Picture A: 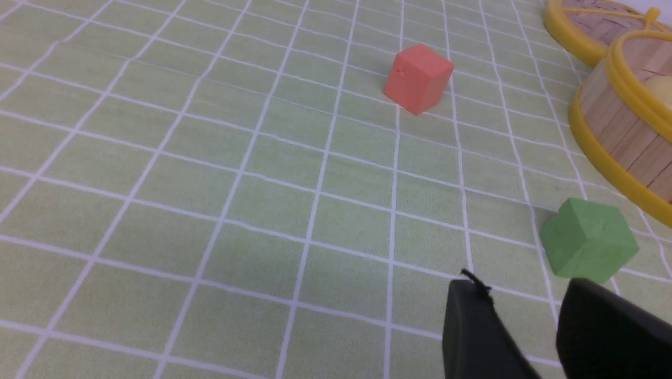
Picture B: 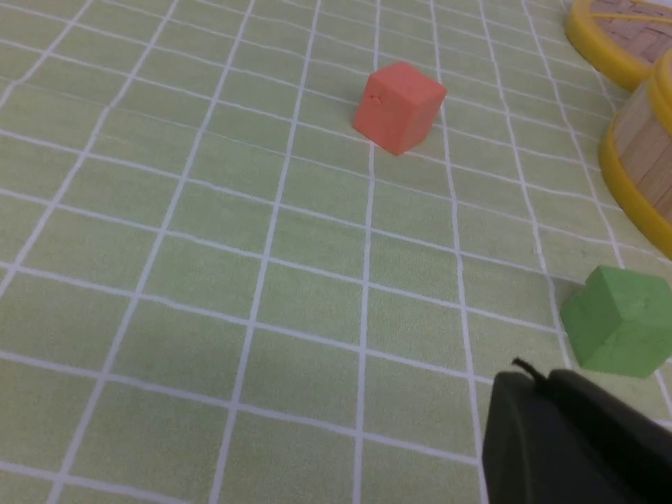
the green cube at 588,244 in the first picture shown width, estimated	5.4 cm
